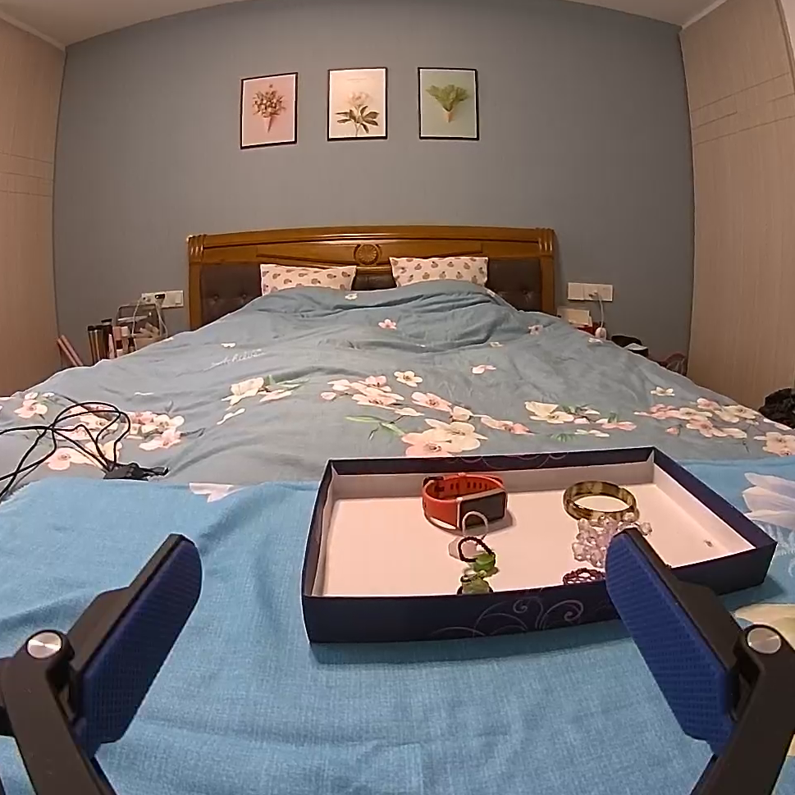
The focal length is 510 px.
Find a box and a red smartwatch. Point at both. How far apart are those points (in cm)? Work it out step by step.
Box: at (380, 577), depth ≈ 30.6 cm
Red smartwatch: at (444, 507), depth ≈ 36.3 cm
Offset in the image plane ≈ 5.6 cm
Depth offset = 36.3 - 30.6 = 5.7 cm
Distance = √(offset in the image plane² + depth offset²) = √(5.6² + 5.7²) = 8.0 cm
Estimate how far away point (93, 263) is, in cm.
237.2
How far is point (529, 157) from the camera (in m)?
2.285
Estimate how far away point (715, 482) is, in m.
0.408
